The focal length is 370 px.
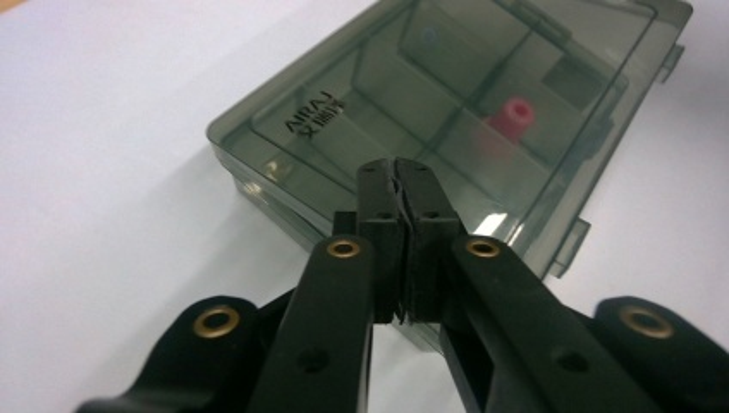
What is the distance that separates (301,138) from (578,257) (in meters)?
0.170

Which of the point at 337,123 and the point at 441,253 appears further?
the point at 337,123

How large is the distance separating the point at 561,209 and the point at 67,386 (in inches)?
8.91

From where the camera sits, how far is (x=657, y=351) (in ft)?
0.179

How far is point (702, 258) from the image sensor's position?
0.229 meters

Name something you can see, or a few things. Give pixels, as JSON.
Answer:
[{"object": "lid", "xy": [430, 95]}]

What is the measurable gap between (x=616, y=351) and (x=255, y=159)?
13.3cm

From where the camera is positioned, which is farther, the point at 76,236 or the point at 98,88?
the point at 98,88

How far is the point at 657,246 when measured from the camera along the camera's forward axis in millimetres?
227

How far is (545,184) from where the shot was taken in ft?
0.612

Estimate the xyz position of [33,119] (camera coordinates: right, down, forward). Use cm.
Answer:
(-16.6, -4.4, 18.6)

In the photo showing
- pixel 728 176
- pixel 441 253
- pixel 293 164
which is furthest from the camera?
pixel 728 176

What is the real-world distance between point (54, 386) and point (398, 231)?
159 mm

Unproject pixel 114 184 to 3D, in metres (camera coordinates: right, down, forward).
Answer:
(-0.123, -0.011, 0.182)

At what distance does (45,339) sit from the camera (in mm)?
152

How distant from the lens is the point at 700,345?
0.182ft

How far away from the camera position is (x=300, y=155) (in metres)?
0.158

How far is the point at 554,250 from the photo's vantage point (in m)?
0.171
